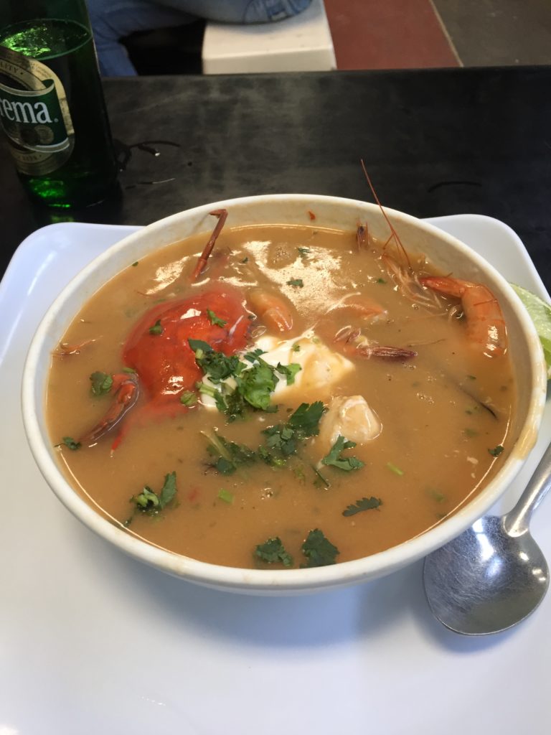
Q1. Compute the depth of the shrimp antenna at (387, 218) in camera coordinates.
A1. 400 mm

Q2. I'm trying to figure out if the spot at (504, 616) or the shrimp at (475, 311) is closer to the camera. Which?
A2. the spot at (504, 616)

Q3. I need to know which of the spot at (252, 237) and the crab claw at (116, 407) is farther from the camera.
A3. the spot at (252, 237)

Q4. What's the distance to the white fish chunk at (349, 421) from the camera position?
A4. 347 mm

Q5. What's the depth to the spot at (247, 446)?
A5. 348 mm

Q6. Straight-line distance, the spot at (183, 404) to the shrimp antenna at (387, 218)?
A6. 114 mm

